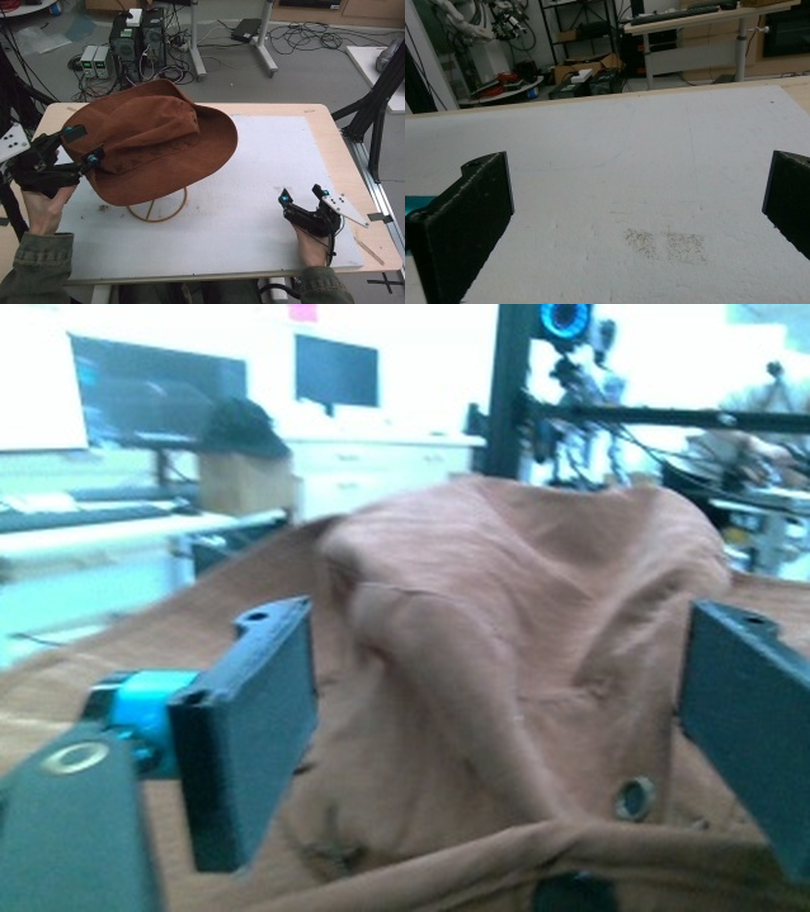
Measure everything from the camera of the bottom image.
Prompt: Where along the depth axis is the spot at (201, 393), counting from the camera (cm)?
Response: 199.5 cm.

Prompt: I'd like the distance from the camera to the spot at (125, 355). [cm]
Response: 179.5 cm.

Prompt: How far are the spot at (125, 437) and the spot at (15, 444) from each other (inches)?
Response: 13.8 in.

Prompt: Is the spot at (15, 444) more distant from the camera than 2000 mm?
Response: No.

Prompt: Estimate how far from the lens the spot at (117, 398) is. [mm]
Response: 1810 mm.

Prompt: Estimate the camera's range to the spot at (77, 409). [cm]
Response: 165.1 cm.

